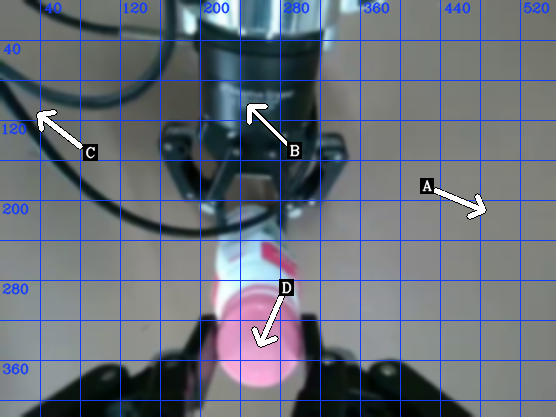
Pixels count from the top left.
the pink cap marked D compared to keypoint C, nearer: pink cap marked D
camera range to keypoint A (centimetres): 34.9
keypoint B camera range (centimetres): 19.7
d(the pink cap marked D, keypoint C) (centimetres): 32.2
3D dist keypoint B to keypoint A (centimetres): 28.3
